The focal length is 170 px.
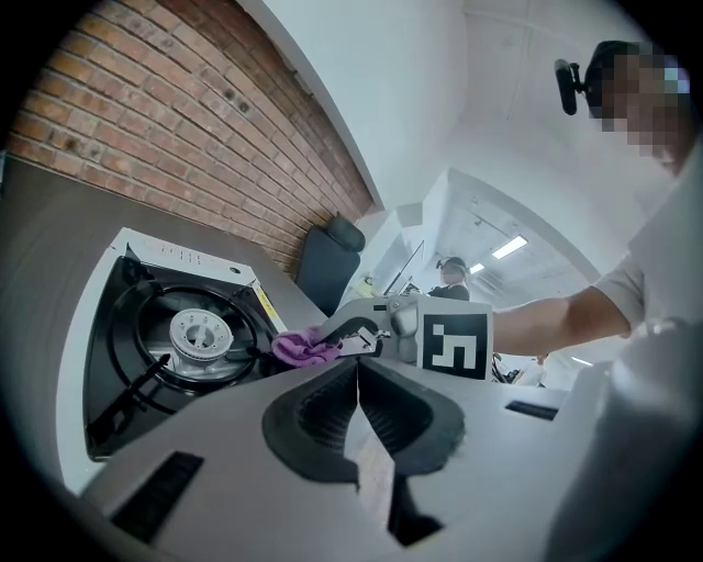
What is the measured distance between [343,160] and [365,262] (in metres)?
0.803

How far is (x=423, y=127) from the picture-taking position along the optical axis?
0.916 m

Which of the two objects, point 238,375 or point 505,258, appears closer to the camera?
point 238,375

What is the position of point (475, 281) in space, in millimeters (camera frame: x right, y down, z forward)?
(3757, 144, 4543)

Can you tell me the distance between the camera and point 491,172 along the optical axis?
1051 mm

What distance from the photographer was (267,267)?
0.606 m

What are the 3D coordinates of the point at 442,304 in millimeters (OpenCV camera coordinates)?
(73, 23, 128)

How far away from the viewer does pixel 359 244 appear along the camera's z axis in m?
1.159

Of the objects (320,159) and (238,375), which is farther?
(320,159)

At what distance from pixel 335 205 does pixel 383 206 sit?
414mm

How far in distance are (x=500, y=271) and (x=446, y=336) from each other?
5.309m

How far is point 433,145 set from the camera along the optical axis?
3.769 ft

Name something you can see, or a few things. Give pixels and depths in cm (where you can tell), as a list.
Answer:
- cloth [298,349]: 17.2 cm
- stove [107,287]

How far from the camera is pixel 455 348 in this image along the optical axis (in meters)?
0.114

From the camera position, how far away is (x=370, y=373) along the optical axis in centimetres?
8.9

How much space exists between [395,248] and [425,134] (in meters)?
1.227

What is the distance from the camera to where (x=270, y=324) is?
22.8cm
